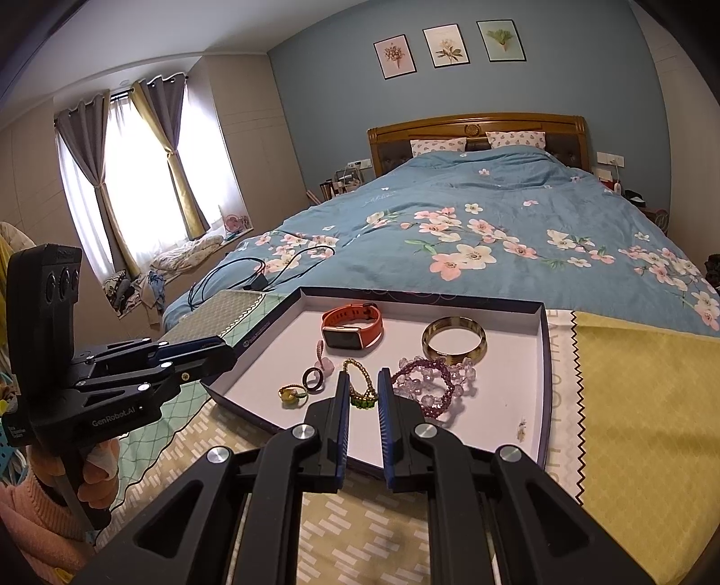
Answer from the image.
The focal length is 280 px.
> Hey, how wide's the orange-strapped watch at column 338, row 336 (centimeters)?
I'd put it at 6.2 cm.
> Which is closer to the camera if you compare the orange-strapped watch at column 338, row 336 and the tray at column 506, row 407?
That's the tray.
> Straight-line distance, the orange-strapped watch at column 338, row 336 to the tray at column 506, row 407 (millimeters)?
Roughly 169 mm in a straight line.
